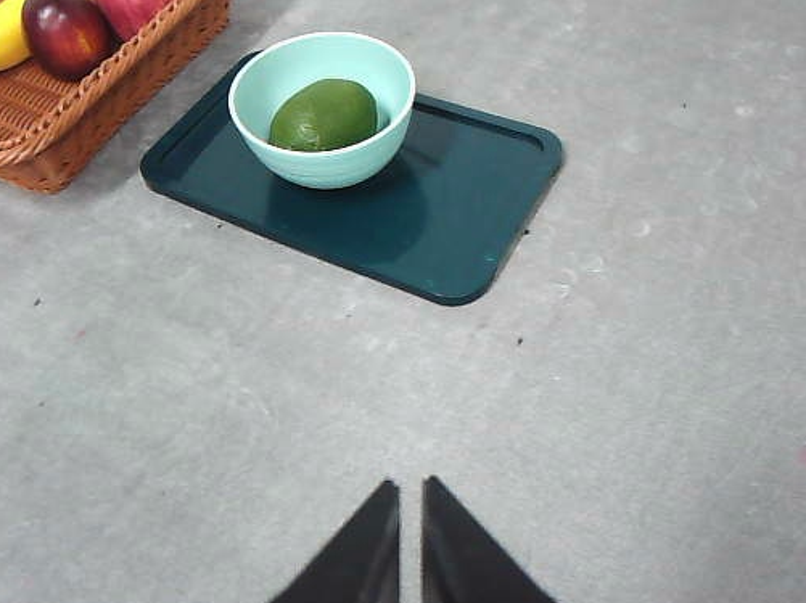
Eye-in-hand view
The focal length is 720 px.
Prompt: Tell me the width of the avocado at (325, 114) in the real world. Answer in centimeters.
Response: 6.6 centimeters

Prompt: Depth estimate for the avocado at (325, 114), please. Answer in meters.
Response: 0.454 meters

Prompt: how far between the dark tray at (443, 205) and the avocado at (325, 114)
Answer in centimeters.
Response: 9.5 centimeters

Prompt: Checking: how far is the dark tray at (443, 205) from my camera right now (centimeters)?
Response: 48.2 centimeters

